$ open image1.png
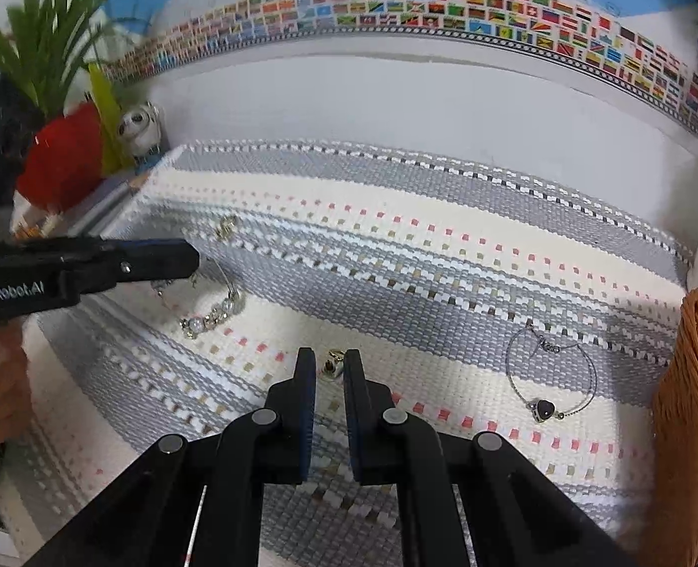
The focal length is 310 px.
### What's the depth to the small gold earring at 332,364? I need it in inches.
6.1 inches.

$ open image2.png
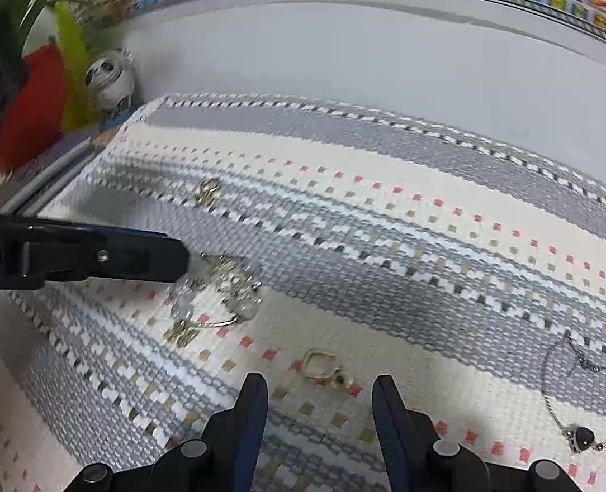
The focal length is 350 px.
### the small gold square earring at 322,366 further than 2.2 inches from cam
Yes.

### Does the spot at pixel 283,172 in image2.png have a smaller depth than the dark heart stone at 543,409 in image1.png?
No.

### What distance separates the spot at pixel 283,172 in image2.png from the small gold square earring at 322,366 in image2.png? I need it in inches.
5.4 inches.

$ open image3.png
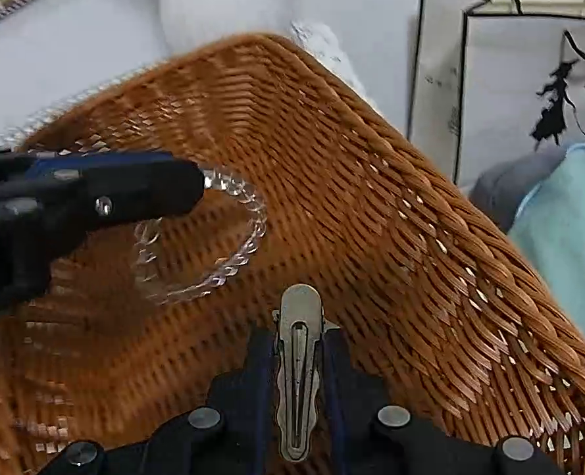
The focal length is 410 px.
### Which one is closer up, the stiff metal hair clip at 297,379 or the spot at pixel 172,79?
The stiff metal hair clip at 297,379.

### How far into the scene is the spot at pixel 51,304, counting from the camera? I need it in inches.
6.7 inches.

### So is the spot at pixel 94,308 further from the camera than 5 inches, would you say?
Yes.

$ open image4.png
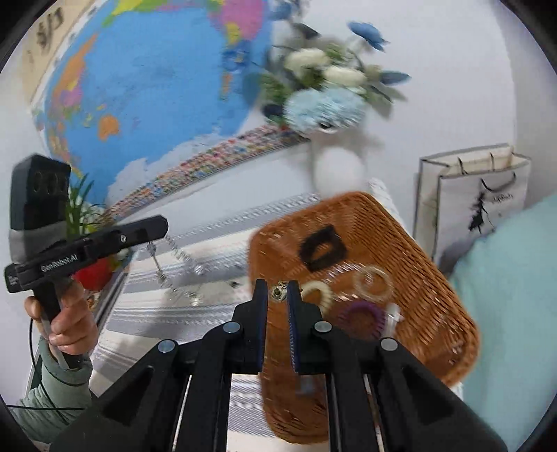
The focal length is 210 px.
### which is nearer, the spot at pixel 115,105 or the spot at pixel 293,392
The spot at pixel 293,392.

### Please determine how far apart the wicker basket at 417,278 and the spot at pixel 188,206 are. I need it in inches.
20.1 inches.

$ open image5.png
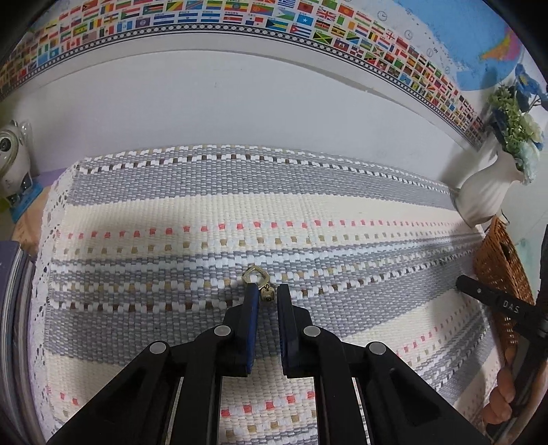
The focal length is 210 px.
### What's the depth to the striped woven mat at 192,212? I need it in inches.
5.9 inches.

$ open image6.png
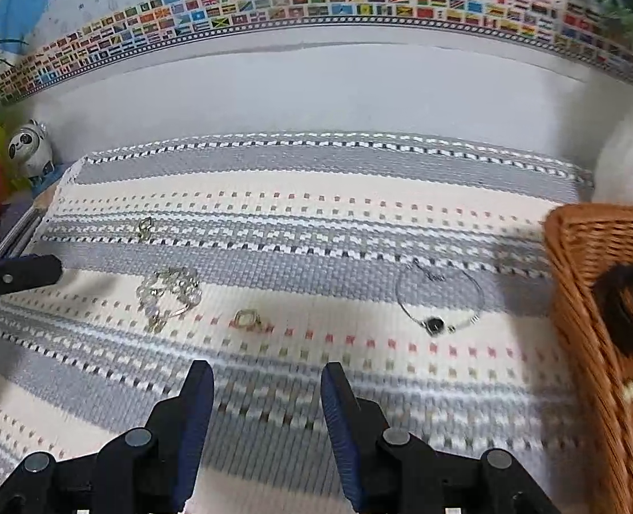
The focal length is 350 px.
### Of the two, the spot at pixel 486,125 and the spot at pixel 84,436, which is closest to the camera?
The spot at pixel 84,436.

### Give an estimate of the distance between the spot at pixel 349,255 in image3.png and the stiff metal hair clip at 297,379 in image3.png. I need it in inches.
2.9 inches.

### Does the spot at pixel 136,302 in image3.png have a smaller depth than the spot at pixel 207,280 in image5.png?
No.

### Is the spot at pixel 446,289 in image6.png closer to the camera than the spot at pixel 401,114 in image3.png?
Yes.

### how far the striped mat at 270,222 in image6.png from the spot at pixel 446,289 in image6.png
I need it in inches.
5.7 inches.

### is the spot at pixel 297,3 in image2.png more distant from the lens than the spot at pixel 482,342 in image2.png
Yes.

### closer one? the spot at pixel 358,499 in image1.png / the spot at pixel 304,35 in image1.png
The spot at pixel 358,499 in image1.png.

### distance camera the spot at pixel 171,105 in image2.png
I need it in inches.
13.3 inches.

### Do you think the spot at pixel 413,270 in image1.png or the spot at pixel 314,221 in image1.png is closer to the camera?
The spot at pixel 413,270 in image1.png.

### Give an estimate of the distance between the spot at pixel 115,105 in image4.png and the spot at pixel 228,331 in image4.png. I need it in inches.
22.2 inches.

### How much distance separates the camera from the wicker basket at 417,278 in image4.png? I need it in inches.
7.3 inches.

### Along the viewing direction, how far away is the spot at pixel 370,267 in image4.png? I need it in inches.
9.7 inches.

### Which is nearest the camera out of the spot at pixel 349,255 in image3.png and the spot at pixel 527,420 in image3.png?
The spot at pixel 527,420 in image3.png.

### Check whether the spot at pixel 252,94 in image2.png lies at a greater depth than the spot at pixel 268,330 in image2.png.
Yes.

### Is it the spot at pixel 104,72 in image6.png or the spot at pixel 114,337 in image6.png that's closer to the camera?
The spot at pixel 114,337 in image6.png.

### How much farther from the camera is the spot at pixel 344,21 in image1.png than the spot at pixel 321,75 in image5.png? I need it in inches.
1.6 inches.

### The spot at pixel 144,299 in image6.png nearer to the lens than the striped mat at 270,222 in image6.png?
Yes.

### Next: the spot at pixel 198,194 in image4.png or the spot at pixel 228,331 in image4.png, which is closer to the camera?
The spot at pixel 228,331 in image4.png.

